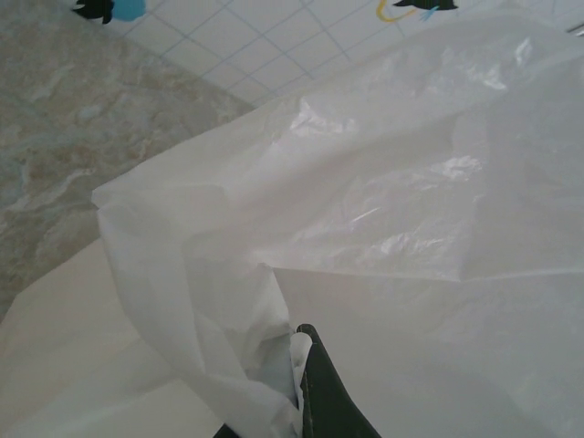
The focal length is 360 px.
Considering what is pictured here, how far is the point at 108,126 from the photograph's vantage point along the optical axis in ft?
1.326

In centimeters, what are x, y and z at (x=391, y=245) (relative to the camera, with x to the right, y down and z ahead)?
(4.7, 1.2, 16.7)

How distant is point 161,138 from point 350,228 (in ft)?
1.248

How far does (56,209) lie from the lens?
331mm

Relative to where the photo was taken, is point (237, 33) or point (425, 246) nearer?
point (425, 246)

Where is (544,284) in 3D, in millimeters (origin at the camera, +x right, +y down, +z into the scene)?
(125, 31, 174)

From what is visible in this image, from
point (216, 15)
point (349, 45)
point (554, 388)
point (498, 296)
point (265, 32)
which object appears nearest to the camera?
point (554, 388)

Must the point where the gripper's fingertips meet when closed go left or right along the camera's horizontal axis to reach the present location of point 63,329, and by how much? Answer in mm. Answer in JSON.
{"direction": "left", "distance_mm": 97}

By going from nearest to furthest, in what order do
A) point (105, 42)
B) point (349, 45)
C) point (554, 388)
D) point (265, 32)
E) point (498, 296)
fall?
point (554, 388)
point (498, 296)
point (105, 42)
point (265, 32)
point (349, 45)

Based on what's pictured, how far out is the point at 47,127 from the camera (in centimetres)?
34.7

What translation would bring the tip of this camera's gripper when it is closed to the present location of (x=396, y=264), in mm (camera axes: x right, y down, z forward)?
(48, -13, 72)

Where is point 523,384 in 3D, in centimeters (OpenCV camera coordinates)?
(9.9, 7.0, 15.1)

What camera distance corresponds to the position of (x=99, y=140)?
390 mm

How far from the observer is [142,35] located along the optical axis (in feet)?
1.594

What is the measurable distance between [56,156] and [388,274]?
0.339 meters

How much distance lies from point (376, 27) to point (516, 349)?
55.5cm

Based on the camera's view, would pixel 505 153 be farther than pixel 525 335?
Yes

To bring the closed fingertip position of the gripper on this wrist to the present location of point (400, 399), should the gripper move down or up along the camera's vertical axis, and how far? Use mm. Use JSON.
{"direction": "down", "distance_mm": 38}

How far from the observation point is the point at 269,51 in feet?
1.880

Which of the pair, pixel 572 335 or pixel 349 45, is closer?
pixel 572 335

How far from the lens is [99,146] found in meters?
0.388

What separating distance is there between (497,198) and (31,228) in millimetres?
358

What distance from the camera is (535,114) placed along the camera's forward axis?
19.2cm

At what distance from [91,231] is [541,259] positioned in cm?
37.0

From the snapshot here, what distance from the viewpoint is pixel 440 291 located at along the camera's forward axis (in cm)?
17.1

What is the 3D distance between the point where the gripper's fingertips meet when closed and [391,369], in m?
0.074

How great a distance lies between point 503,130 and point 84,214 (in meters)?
0.360
